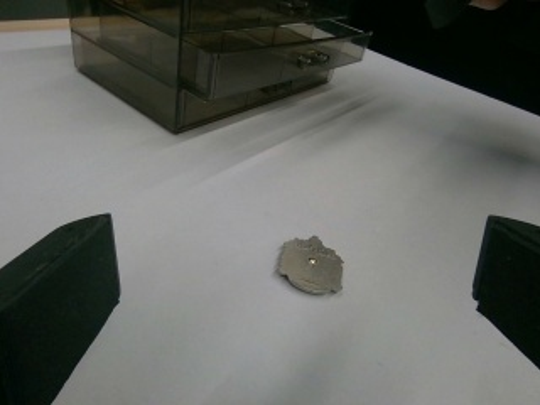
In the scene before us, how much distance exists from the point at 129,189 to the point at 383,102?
31.6cm

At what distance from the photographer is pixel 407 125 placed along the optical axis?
1.256ft

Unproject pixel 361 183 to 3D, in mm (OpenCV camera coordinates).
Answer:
(69, -15, 276)

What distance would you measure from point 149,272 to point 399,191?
0.629 ft

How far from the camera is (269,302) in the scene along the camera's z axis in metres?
0.175

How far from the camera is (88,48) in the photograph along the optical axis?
0.295 meters

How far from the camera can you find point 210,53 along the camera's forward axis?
235mm

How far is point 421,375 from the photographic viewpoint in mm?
163

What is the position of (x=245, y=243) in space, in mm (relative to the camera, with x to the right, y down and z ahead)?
(-14, 23, 201)

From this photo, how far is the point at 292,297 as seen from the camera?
18.0 cm

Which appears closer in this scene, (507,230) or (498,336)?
(507,230)

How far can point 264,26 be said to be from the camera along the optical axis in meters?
0.280

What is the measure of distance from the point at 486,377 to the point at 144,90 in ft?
0.902

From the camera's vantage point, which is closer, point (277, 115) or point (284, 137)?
point (284, 137)

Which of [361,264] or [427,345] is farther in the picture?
[361,264]

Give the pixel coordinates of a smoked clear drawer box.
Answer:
(159, 58)

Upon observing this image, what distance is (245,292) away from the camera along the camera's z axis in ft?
0.579
